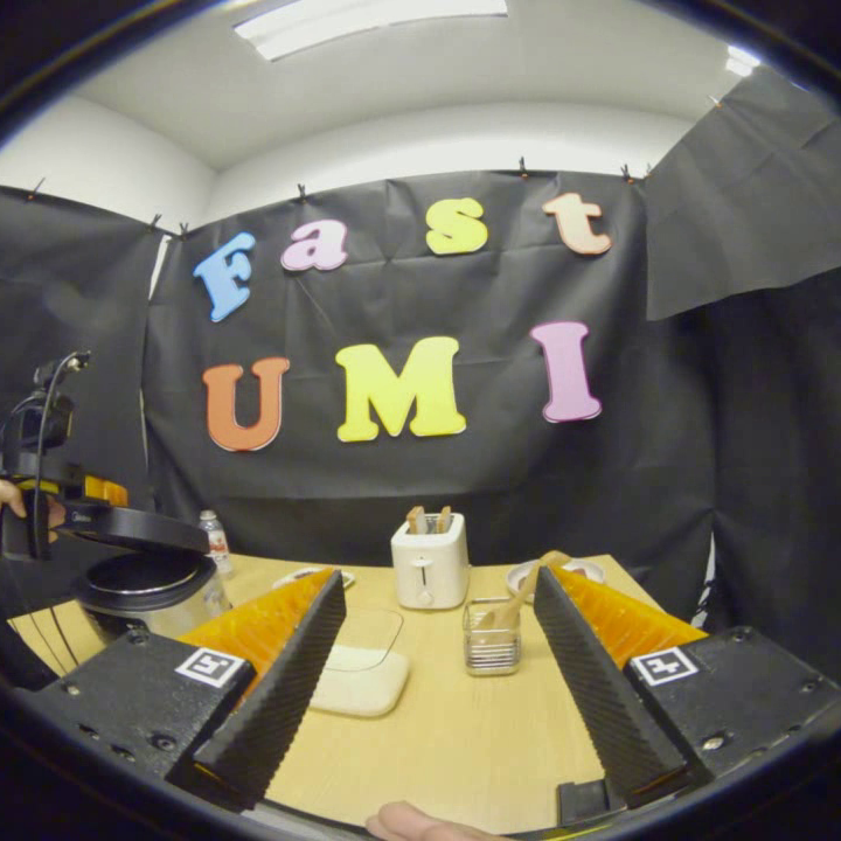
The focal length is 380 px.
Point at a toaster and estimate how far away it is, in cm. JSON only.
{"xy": [430, 563], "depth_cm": 63.1}
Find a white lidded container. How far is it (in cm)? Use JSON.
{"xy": [359, 678], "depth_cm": 38.9}
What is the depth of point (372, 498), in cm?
101.8
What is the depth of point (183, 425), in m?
1.045
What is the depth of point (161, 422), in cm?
103.0
